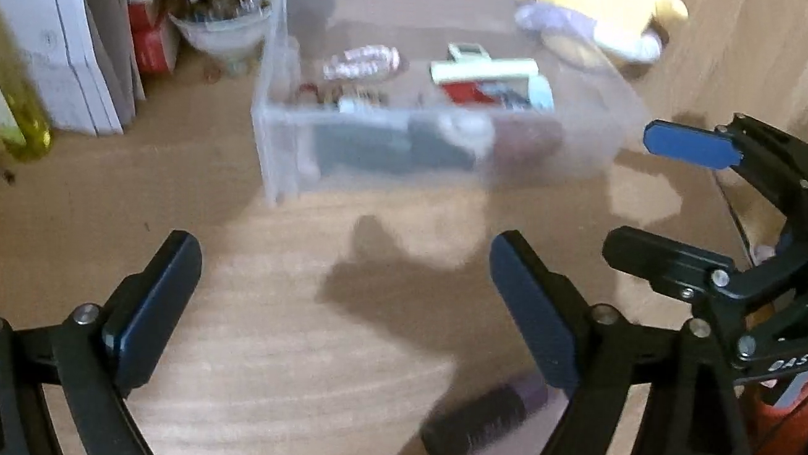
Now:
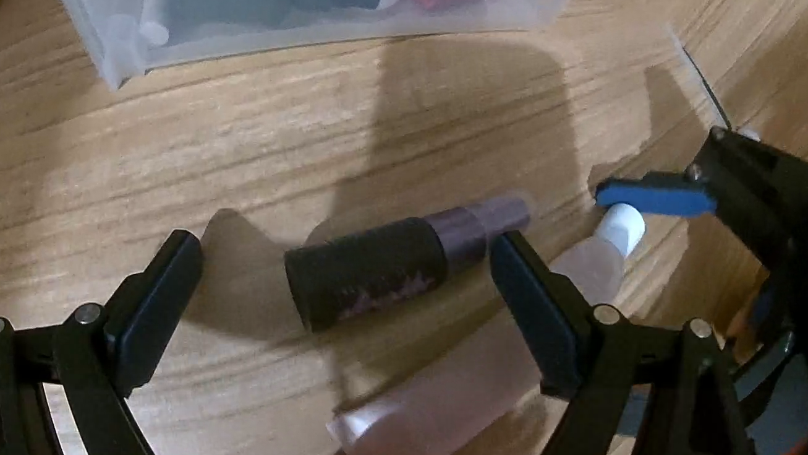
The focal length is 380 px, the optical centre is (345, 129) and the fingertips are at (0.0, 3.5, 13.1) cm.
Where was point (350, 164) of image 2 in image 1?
[443, 280]
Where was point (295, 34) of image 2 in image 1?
[409, 181]
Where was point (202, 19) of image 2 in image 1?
[343, 164]
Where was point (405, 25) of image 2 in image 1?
[488, 176]
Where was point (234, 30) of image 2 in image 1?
[366, 174]
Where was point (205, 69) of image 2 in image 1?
[343, 199]
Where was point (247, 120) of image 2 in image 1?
[373, 243]
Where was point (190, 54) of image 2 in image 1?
[333, 188]
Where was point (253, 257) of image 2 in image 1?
[373, 335]
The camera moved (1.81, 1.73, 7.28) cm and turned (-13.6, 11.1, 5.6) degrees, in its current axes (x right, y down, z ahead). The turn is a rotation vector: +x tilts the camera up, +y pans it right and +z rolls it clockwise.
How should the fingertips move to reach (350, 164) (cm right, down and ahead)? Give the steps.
In image 1: (443, 280)
Lens distortion: too large to triangulate
Estimated depth: about 14.6 cm
Right of the camera = (x - centre x) * depth / focal length = (350 - 345) * 14.6 / 380 = 0.2 cm
Down from the camera = (y - centre y) * depth / focal length = (164 - 129) * 14.6 / 380 = 1.3 cm
Offset = (right, down, depth) - fingertips = (0.2, 1.3, 14.6) - (0.0, 3.5, 13.1) = (0.2, -2.2, 1.5) cm
Would closing now pinch that exact spot? no
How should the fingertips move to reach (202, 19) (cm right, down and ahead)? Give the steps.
In image 1: (343, 164)
Lens distortion: too large to triangulate
Estimated depth: about 14.1 cm
Right of the camera: about -5.8 cm
Down from the camera: about -4.4 cm
Offset = (right, down, depth) - fingertips = (-5.8, -4.4, 14.1) - (0.0, 3.5, 13.1) = (-5.8, -7.9, 1.0) cm
Would closing now pinch that exact spot? no
